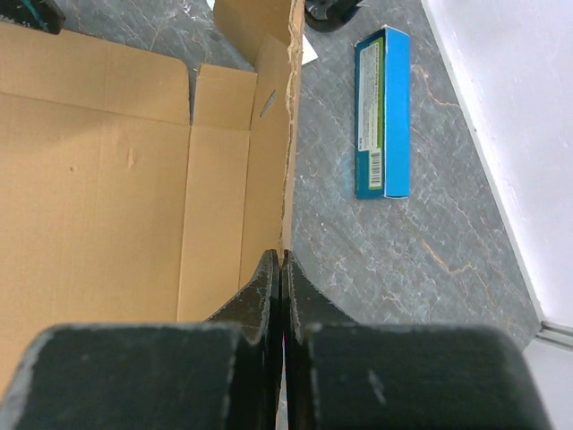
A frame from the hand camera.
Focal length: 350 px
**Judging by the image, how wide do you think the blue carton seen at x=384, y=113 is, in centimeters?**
~6.2cm

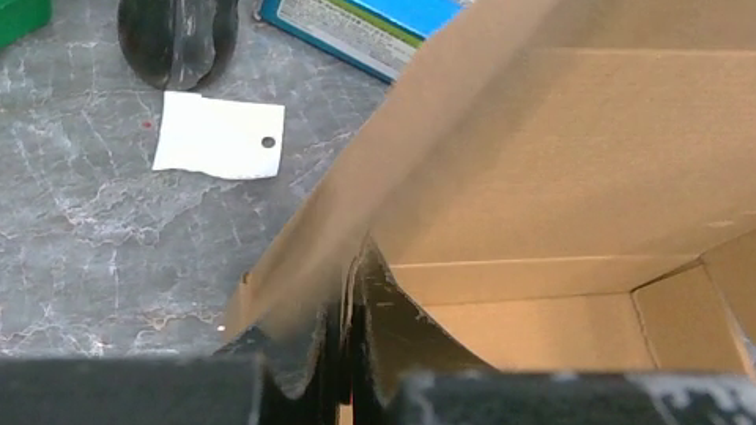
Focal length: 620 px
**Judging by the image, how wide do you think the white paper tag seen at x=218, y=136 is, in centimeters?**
~6.7cm

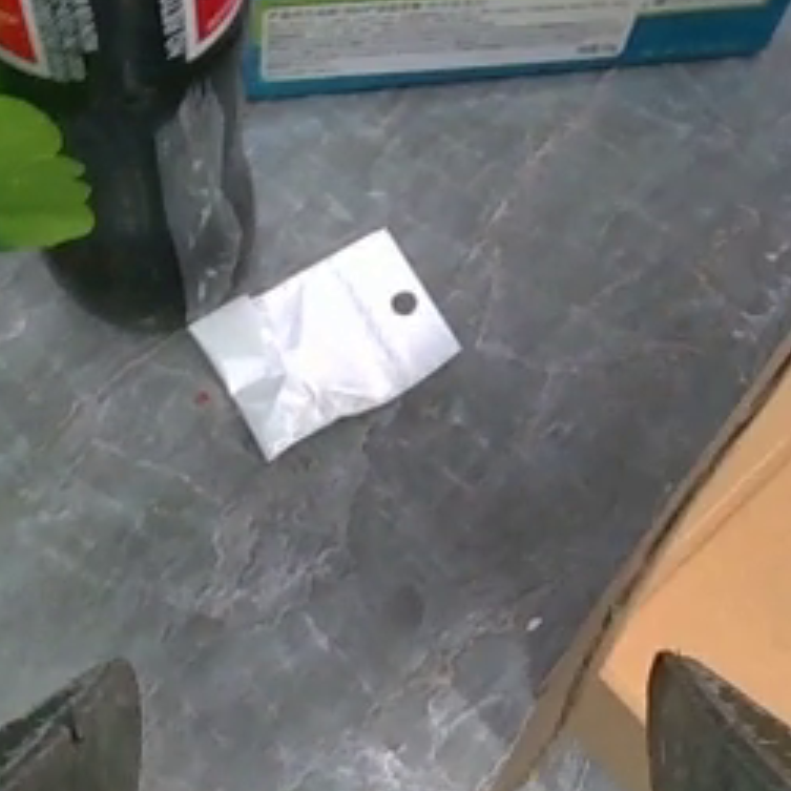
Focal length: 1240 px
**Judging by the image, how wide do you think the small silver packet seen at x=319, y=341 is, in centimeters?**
~6.7cm

